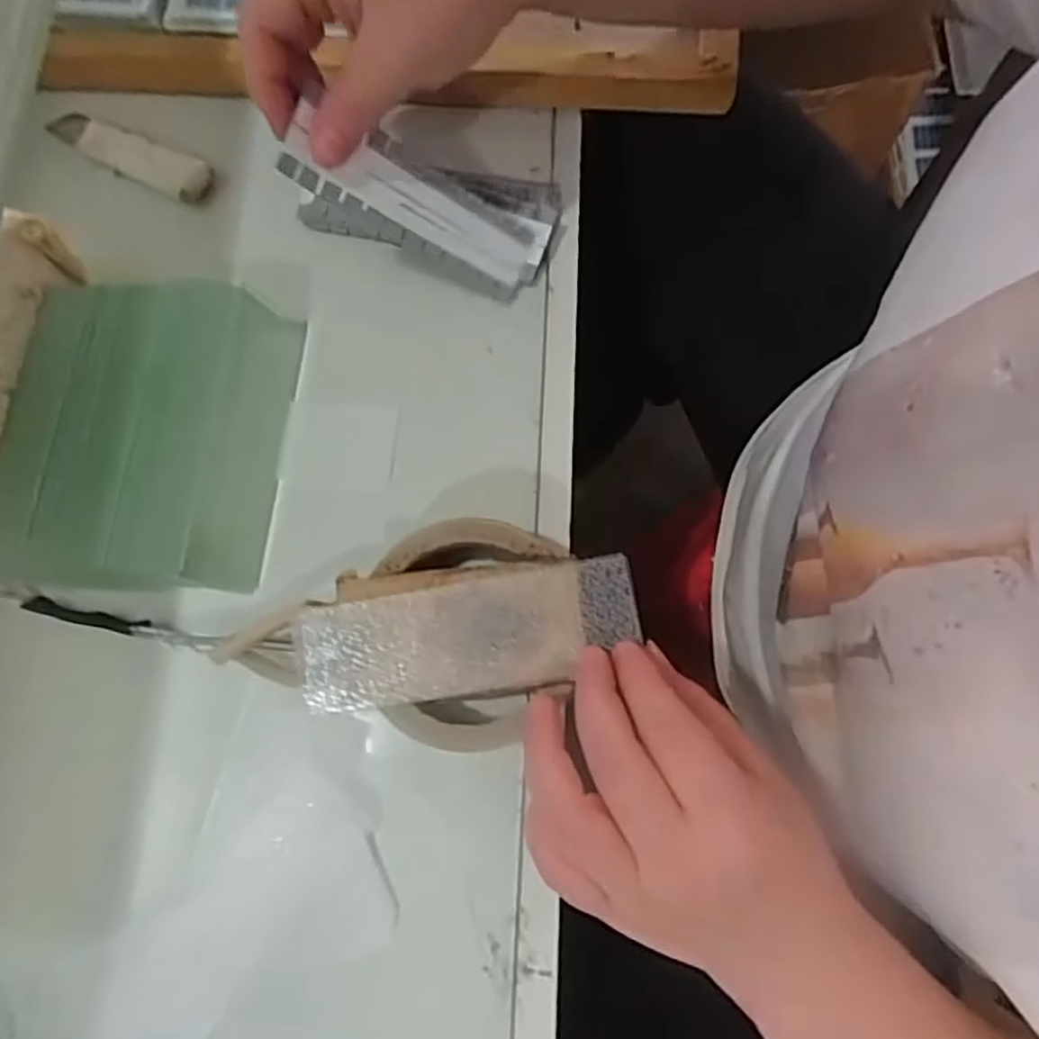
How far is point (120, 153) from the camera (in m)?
0.392
